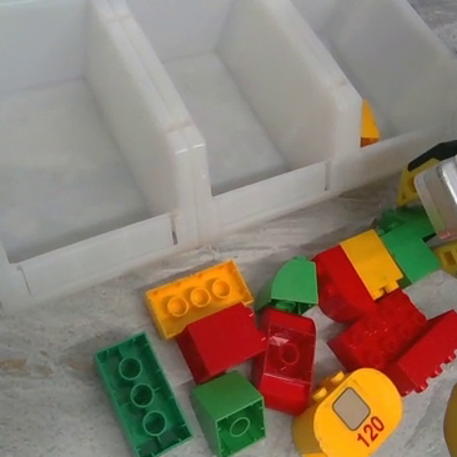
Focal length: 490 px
Prompt: The green cube at [230, 411] vs the white three-bin tray at [199, 167]: which is smaller in real life?
Response: The green cube

Prompt: If the robot picked up the white three-bin tray at [199, 167] and carried it over to the green cube at [230, 411], would it move up or down in the image?
Response: Down

